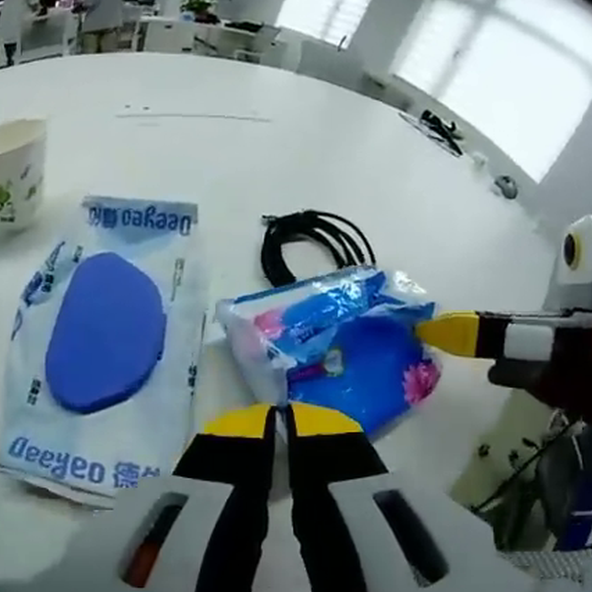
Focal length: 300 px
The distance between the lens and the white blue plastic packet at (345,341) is 15.6 cm.
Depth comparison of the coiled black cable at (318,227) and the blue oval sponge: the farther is the coiled black cable.
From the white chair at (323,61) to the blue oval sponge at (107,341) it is 200.9 cm.
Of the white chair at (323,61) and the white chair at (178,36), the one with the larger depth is the white chair at (178,36).
